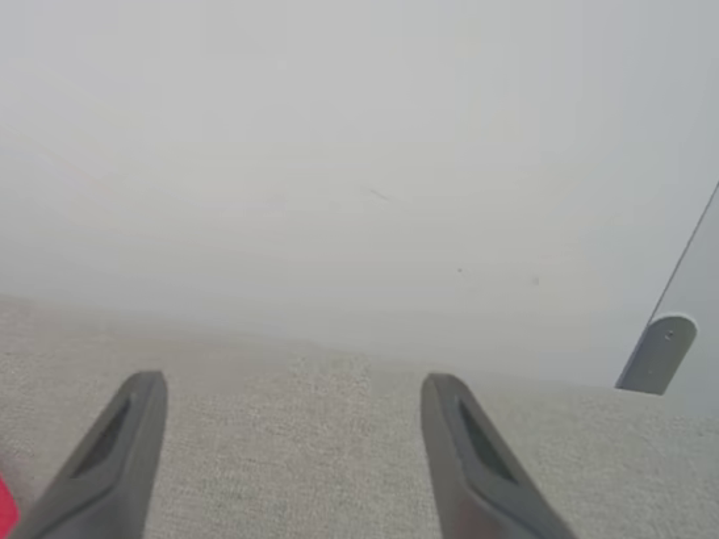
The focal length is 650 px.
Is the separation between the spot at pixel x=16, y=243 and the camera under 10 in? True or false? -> False
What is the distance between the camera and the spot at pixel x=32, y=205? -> 21.8 in
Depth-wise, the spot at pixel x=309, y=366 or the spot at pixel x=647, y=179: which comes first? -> The spot at pixel x=309, y=366
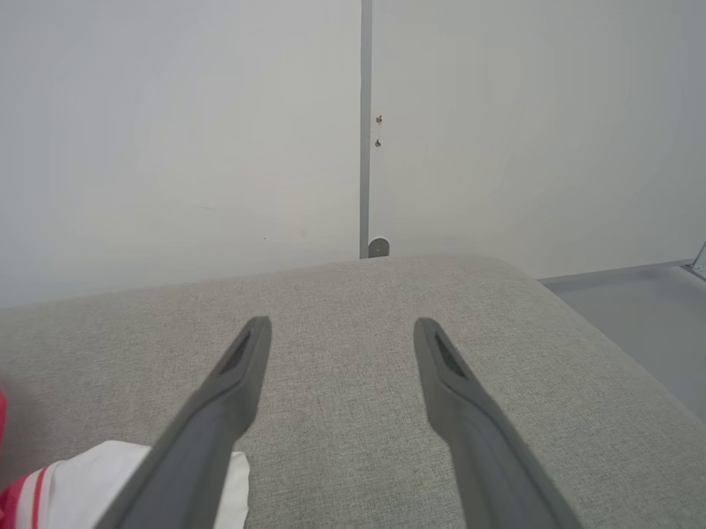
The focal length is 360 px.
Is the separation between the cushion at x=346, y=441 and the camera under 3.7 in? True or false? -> False
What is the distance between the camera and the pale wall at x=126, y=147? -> 18.6 in
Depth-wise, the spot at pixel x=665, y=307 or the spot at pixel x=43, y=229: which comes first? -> The spot at pixel x=43, y=229
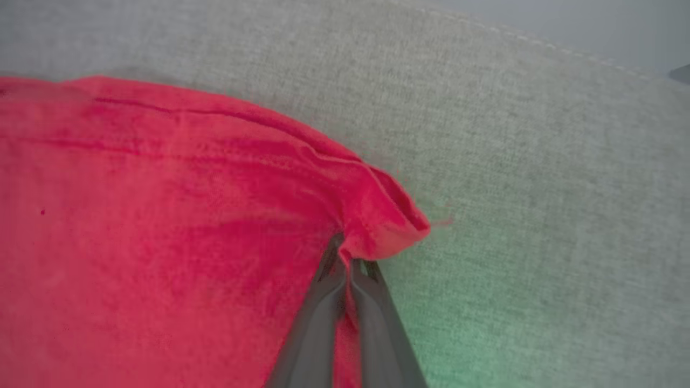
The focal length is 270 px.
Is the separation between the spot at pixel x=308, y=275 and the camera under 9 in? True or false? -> True
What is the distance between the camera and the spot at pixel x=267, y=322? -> 3.9 in
